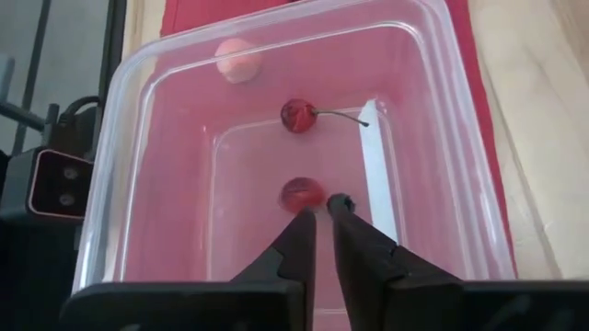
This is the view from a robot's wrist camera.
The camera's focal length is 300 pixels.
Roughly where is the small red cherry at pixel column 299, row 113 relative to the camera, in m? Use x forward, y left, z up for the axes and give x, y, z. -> 0.184, -0.003, 0.033
